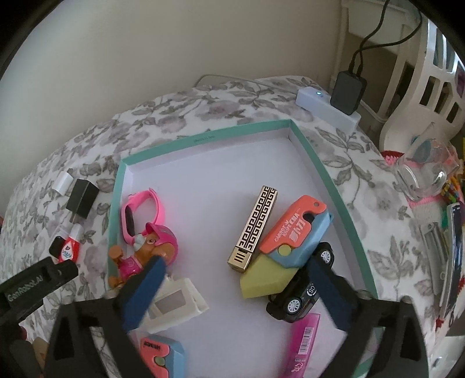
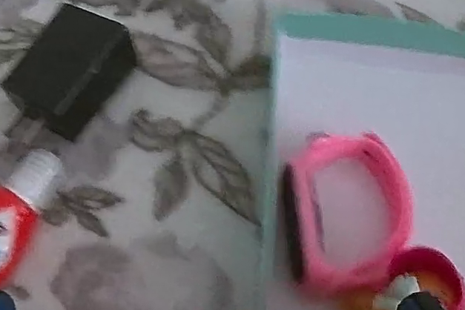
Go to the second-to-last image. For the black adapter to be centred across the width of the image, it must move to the left.
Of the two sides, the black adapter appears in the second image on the left.
